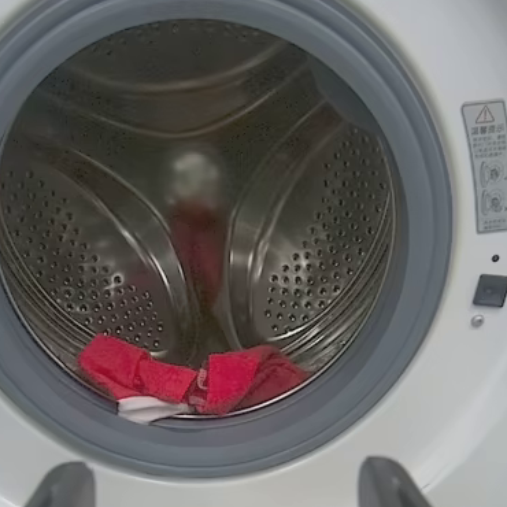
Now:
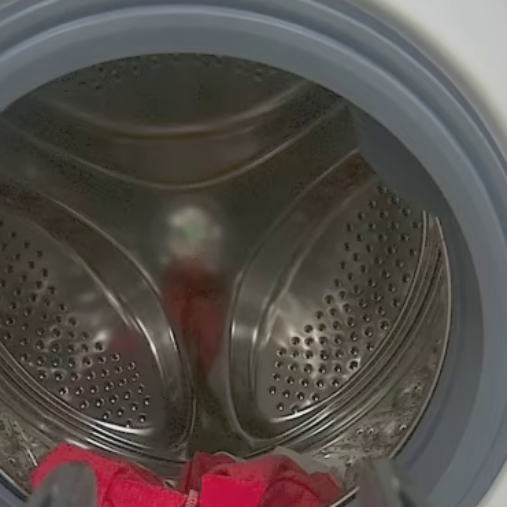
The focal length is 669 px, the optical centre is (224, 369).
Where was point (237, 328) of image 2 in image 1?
[234, 256]
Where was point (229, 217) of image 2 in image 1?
[223, 159]
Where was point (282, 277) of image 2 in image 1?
[271, 211]
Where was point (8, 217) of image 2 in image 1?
[40, 170]
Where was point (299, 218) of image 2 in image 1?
[283, 160]
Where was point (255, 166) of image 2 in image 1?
[245, 117]
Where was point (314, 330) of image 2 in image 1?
[301, 259]
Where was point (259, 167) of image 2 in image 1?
[248, 118]
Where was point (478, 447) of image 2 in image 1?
[412, 304]
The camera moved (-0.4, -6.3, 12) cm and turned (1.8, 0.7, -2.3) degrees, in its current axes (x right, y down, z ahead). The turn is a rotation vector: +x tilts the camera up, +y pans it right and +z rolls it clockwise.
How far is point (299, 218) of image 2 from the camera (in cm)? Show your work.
Same point in image 1: (283, 160)
Lens distortion: small
Corrected for the turn = (283, 160) rotated by (-1.8, -0.7, 2.3) degrees = (282, 185)
Parallax in y = 185 - 218 = -33 px
Pixels from centre = 185 - 369 = -184 px
Depth = (focal length · move down - pixels from centre · move ahead) / parallax = (669 · (-6.3) - (-184) · 12) / (-33) = (-4214.7 - (-2208)) / (-33) = -2006.7 / (-33) = 60.8 cm
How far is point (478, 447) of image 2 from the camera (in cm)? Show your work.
Same point in image 1: (412, 304)
Lens distortion: small
Corrected for the turn = (412, 304) rotated by (-1.8, -0.7, 2.3) degrees = (405, 333)
Parallax in y = 333 - 447 = -114 px
Pixels from centre = 333 - 369 = -36 px
Depth = (focal length · move down - pixels from centre · move ahead) / parallax = (669 · (-6.3) - (-36) · 12) / (-114) = (-4214.7 - (-432)) / (-114) = -3782.7 / (-114) = 33.2 cm
